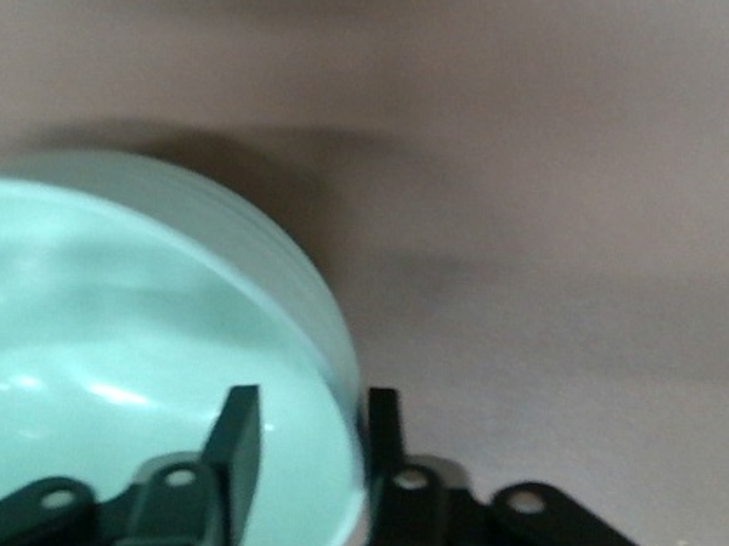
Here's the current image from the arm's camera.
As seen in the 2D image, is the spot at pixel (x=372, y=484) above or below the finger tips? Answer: Below.
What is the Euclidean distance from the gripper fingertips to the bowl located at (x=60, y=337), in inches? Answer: 3.6 in.
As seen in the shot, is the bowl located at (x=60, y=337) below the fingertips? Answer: No.
